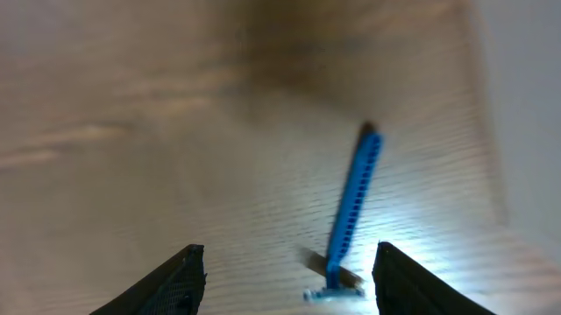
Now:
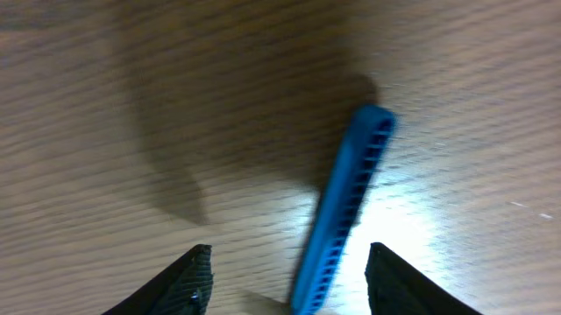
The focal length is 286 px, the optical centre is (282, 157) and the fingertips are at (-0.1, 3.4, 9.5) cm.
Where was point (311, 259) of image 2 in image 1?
[339, 226]
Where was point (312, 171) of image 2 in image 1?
[340, 169]
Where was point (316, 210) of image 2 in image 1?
[343, 193]
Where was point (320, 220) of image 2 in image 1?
[344, 200]
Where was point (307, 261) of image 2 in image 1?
[337, 227]
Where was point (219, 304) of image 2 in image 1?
[284, 254]
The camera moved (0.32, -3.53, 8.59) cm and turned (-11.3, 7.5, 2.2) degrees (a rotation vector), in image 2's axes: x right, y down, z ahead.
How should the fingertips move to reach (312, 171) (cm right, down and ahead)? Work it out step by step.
In image 1: (340, 169)
Lens distortion: small
Without the rotation = (340, 169) rotated by (11.3, -7.5, -2.2) degrees = (301, 111)
Disparity in y = 111 - 171 = -60 px
Pixels from centre = 111 - 157 = -46 px
Depth = (focal length · move down - pixels from centre · move ahead) / disparity = (286 · (-3.53) - (-46) · 8.59) / (-60) = (-1009.58 - (-395.14)) / (-60) = -614.44 / (-60) = 10.2 cm
Right of the camera = (x - centre x) · depth / focal length = (312 - 282) · 10.2 / 286 = 1.1 cm
Down from the camera = (y - centre y) · depth / focal length = (171 - 157) · 10.2 / 286 = 0.5 cm
From the fingertips = (right, down, depth) - fingertips = (1.1, 0.5, 10.2) - (-0.1, 3.4, 9.5) = (1.2, -2.9, 0.7) cm
Is that point where the fingertips would close? no
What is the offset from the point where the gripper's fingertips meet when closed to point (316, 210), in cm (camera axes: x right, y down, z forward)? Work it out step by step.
In image 1: (343, 193)
Lens distortion: small
Without the rotation = (343, 193) rotated by (11.3, -7.5, -2.2) degrees = (305, 135)
Disparity in y = 135 - 210 = -75 px
Pixels from centre = 135 - 157 = -22 px
Depth = (focal length · move down - pixels from centre · move ahead) / disparity = (286 · (-3.53) - (-22) · 8.59) / (-75) = (-1009.58 - (-188.98)) / (-75) = -820.6 / (-75) = 10.9 cm
Right of the camera = (x - centre x) · depth / focal length = (316 - 282) · 10.9 / 286 = 1.3 cm
Down from the camera = (y - centre y) · depth / focal length = (210 - 157) · 10.9 / 286 = 2.0 cm
From the fingertips = (right, down, depth) - fingertips = (1.3, 2.0, 10.9) - (-0.1, 3.4, 9.5) = (1.4, -1.4, 1.4) cm
Is that point where the fingertips would close? no
